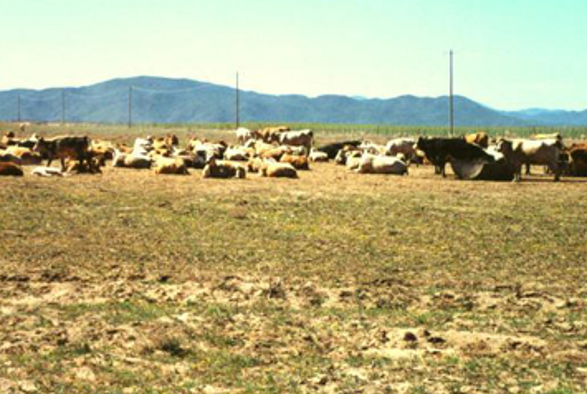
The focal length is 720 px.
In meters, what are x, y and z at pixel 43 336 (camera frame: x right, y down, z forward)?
(-3.06, 1.71, 9.01)

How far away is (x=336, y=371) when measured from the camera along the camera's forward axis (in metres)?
8.00

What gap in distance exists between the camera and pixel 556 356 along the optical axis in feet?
27.8

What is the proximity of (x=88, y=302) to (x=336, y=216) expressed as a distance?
32.0 feet

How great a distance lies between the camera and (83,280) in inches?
465

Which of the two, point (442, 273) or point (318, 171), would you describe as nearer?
point (442, 273)

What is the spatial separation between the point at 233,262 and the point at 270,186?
14117 mm

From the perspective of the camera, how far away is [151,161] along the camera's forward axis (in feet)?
116

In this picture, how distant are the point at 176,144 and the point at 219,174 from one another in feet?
72.1

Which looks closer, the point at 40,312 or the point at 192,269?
the point at 40,312

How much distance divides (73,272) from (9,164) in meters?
17.6

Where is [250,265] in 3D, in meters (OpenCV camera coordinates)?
(-0.77, 1.23, 13.06)

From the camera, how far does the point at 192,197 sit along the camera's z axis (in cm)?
2295

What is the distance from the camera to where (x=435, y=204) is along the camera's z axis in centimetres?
2211

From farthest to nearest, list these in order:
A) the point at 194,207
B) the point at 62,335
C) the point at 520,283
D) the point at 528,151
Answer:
the point at 528,151 → the point at 194,207 → the point at 520,283 → the point at 62,335

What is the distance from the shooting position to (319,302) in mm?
10771

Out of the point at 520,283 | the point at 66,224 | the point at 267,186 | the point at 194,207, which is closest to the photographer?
the point at 520,283

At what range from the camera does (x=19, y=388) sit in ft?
24.3

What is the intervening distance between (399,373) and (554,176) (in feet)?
88.1

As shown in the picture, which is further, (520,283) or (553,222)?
(553,222)

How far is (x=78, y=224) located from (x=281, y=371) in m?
10.5

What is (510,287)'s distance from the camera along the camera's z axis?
38.4 feet

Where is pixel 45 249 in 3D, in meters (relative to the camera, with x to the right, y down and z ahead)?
(-4.82, 1.01, 14.18)
